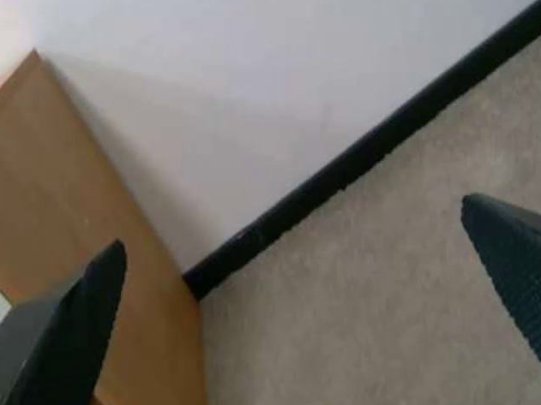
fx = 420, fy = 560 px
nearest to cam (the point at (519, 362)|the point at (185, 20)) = the point at (519, 362)
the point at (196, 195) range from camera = 0.736 metres
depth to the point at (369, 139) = 0.755 metres
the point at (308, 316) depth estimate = 0.663 metres
